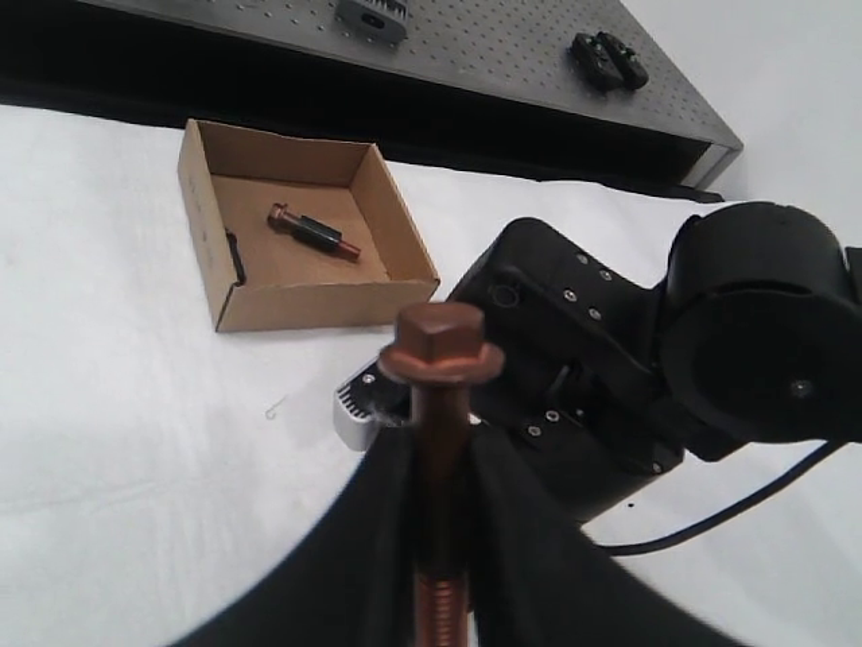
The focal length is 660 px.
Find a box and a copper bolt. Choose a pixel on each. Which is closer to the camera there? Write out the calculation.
Box: at (276, 299), depth ≈ 40.8 cm
Copper bolt: at (441, 353), depth ≈ 10.0 cm
Compare the depths: 10.0 < 40.8
Answer: copper bolt
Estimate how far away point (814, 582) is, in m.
0.506
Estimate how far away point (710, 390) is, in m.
0.213
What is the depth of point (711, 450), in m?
0.236
